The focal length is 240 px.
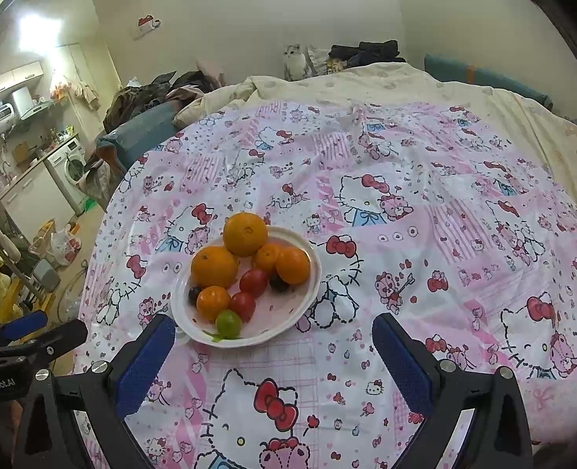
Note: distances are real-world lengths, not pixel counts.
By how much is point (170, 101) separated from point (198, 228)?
28.80 inches

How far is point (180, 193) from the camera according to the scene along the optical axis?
50.1 cm

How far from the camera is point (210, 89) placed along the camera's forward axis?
45.34 inches

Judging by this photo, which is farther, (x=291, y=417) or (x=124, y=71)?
(x=124, y=71)

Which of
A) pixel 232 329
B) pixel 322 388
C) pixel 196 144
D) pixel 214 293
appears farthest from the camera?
pixel 196 144

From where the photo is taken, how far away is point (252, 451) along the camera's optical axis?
0.149 m

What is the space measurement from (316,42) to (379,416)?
1.805 m

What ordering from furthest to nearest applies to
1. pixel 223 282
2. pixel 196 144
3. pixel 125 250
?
pixel 196 144, pixel 125 250, pixel 223 282

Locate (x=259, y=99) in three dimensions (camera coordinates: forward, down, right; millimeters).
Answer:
(838, -533, -105)

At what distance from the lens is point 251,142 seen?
58.3 centimetres

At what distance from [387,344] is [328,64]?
1642 millimetres

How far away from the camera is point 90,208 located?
1.962 metres

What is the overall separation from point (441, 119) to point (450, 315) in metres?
0.638

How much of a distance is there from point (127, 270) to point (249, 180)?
0.286 meters

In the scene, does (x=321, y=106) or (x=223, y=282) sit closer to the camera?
(x=223, y=282)

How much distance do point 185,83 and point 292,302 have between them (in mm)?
1365

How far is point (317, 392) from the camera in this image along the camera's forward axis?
0.195 meters

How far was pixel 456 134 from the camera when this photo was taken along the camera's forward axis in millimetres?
502

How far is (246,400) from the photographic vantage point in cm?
19.8

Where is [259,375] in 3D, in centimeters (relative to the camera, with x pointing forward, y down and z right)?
(21.8, 14.5, -2.8)

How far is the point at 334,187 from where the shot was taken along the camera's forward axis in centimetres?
42.6

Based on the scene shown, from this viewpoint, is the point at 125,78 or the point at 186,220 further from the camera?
the point at 125,78

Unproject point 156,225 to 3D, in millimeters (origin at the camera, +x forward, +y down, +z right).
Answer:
(419, -19, -255)
